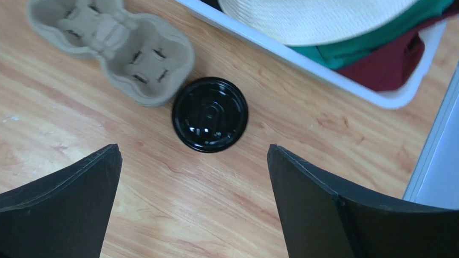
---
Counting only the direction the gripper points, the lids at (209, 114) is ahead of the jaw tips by 0.139 metres.
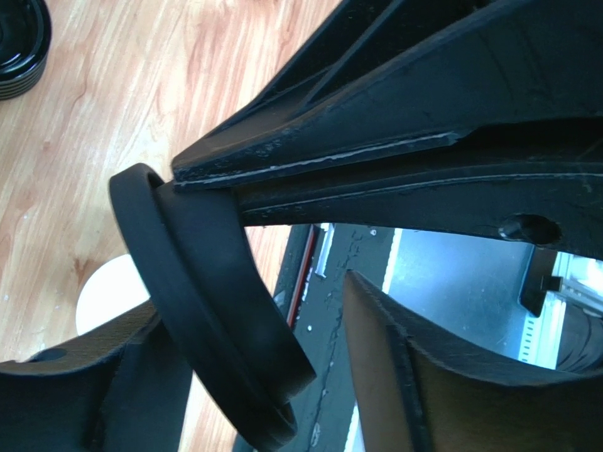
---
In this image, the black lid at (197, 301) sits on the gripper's left.
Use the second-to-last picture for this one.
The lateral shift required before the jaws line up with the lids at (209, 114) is 0.018 metres right.
